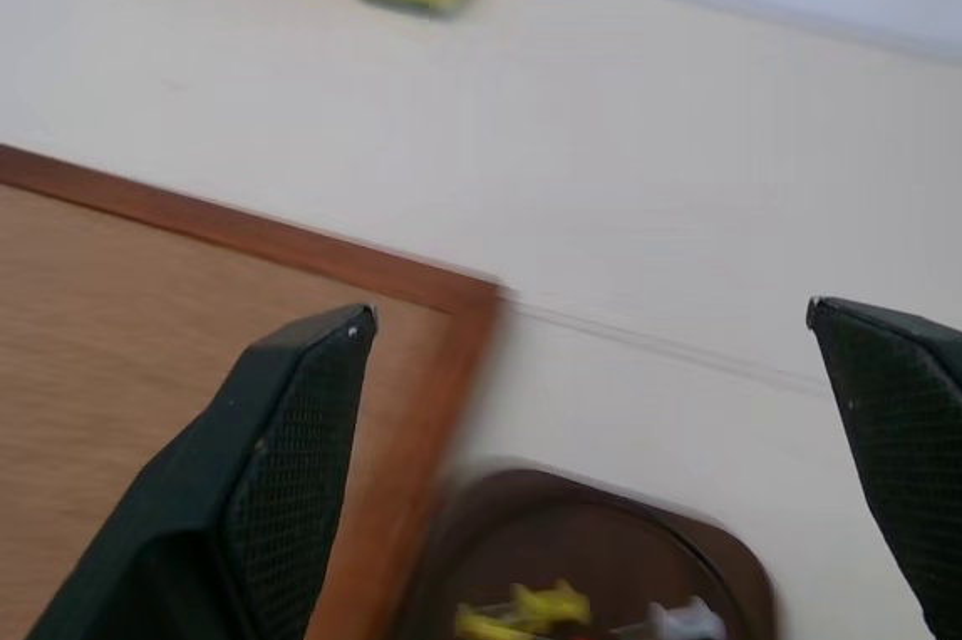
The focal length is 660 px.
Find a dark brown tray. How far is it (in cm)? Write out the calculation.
Location: (523, 526)
Opposite edges: (419, 567), (761, 567)
Apparent span = 761 - 419 = 342 px
True span ≈ 8.8 cm
Distance from the camera = focal length × true span / apparent span = 660 × 8.8 / 342 = 17.0 cm
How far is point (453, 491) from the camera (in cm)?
17.4
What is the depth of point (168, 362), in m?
0.191
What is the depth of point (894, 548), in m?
0.081
